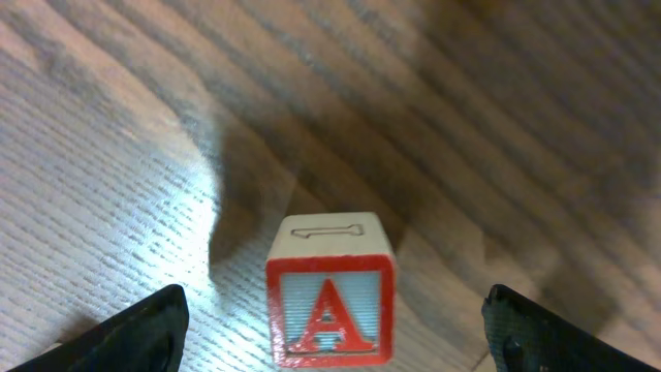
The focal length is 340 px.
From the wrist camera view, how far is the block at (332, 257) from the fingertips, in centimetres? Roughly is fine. 3 centimeters.
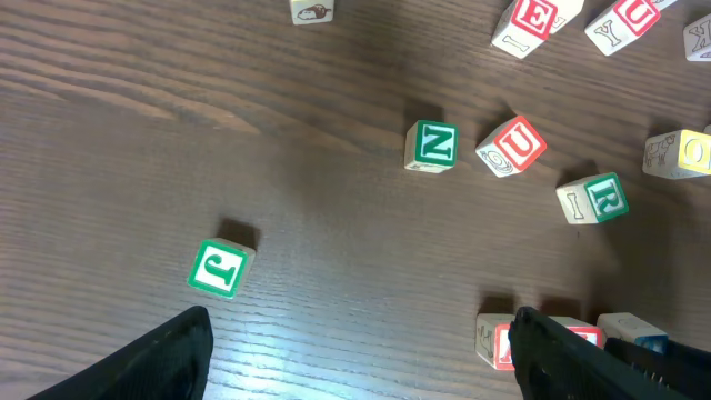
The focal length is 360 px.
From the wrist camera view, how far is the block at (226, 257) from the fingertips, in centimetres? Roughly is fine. 15 centimeters.
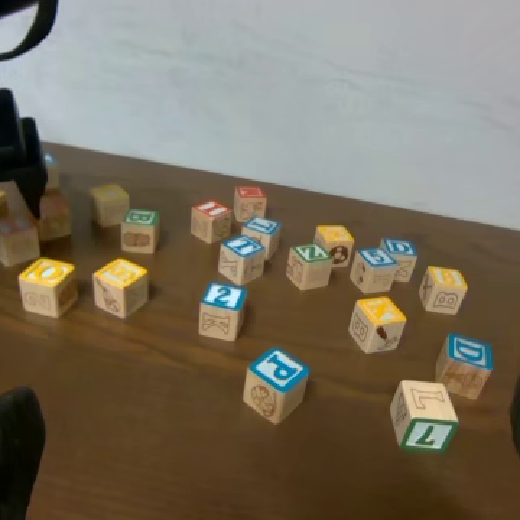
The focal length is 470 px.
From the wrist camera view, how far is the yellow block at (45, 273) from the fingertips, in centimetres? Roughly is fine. 30 centimeters.
